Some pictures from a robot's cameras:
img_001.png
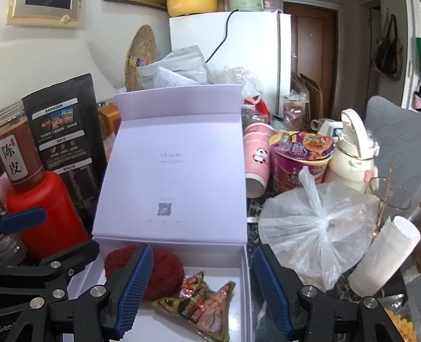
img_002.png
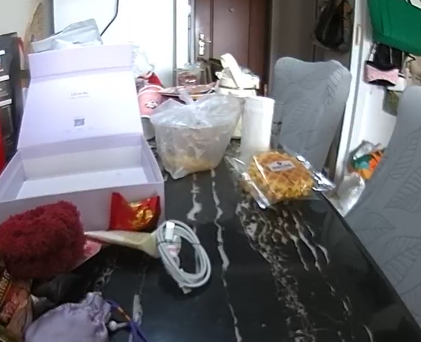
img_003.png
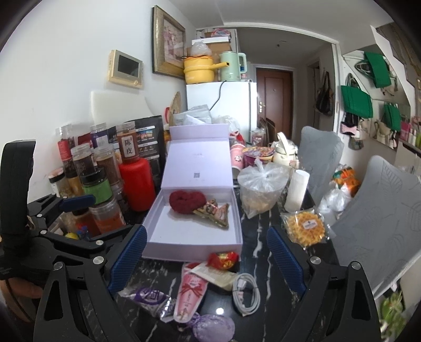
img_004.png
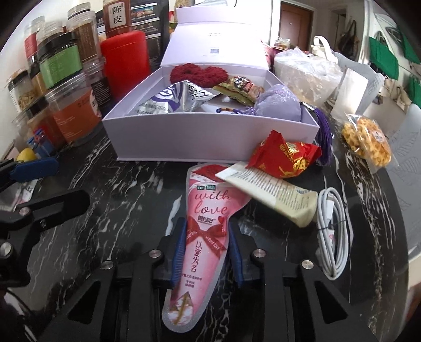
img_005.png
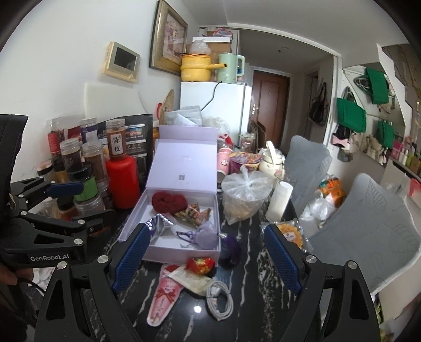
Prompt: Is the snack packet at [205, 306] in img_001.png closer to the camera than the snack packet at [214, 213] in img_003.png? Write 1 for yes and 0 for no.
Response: 1

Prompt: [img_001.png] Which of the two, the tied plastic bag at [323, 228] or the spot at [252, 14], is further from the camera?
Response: the spot at [252, 14]

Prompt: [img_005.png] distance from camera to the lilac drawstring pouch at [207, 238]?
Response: 340 mm

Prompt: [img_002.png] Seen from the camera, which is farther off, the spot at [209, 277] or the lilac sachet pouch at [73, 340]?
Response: the spot at [209, 277]

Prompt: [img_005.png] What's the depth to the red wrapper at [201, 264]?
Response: 286 mm

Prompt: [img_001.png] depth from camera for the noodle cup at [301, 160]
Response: 361 mm

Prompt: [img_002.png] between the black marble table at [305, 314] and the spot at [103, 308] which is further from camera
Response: the black marble table at [305, 314]

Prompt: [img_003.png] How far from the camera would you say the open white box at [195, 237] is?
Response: 382 mm

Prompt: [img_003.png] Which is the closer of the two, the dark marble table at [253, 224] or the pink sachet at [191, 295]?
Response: the pink sachet

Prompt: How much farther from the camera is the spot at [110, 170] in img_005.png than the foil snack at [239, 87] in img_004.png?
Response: 185 mm

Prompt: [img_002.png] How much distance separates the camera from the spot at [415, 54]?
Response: 1781 mm

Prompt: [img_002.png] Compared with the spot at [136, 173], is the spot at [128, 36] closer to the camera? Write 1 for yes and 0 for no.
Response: 0

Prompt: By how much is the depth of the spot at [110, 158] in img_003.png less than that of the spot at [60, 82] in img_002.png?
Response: 296 mm

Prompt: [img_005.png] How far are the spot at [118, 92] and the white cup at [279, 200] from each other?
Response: 754 mm

